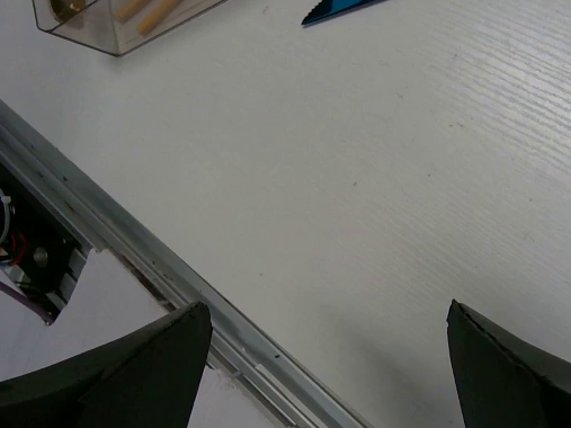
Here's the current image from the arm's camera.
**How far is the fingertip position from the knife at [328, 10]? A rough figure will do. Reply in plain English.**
It's 0.23 metres.

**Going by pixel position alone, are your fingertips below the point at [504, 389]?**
No.

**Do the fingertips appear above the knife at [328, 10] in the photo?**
No.

